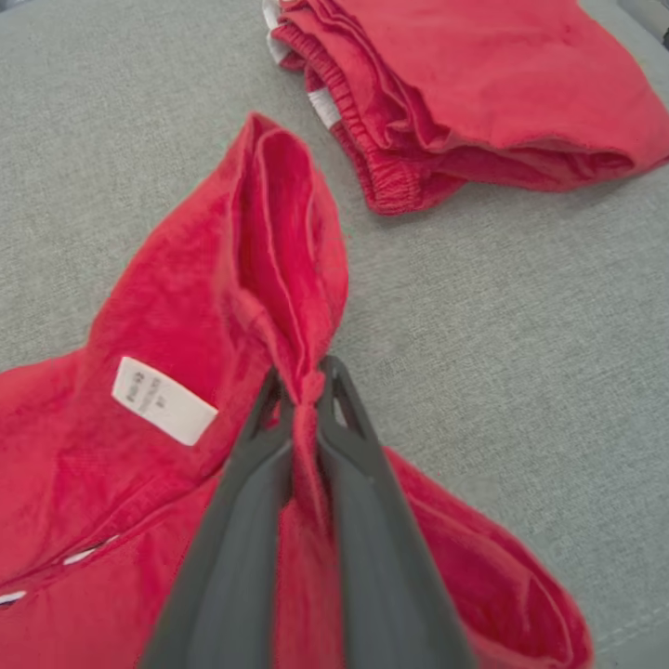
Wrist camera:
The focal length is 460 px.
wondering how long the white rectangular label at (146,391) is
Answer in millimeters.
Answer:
33 millimeters
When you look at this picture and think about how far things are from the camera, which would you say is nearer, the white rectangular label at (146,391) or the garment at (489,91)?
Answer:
The white rectangular label
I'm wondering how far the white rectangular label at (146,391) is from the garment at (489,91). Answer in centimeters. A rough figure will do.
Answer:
17 centimeters
